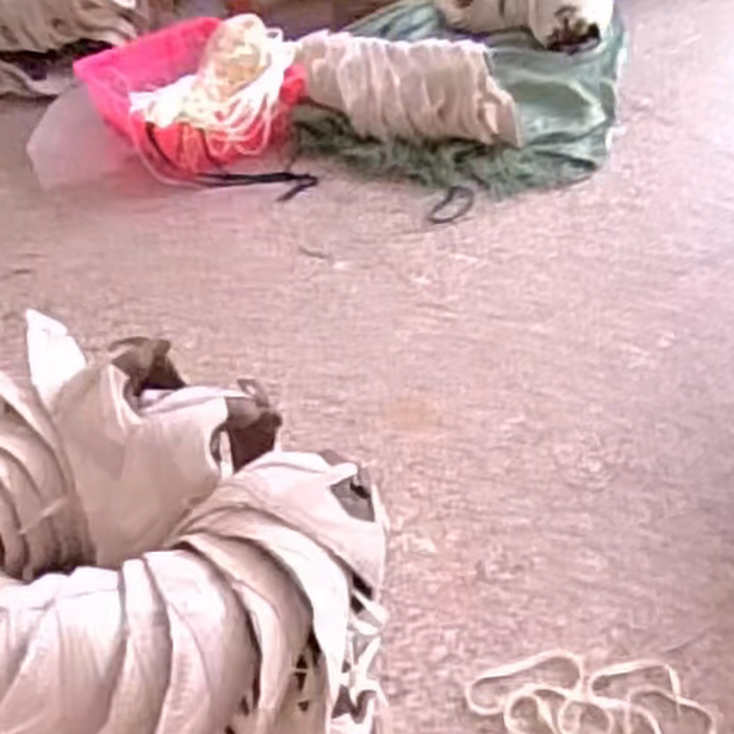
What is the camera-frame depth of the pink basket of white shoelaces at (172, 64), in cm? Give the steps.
Opposite edges: (116, 131), (300, 67)
True span parallel to the image plane ≈ 34.7 cm
Span in the image = √((300 − 116)² + (131 − 67)²) = 195 px
Focal length ≈ 1030 px
Distance from the camera = focal length × true span ÷ span in the image = 1030 × 34.7 ÷ 195 = 183.3 cm
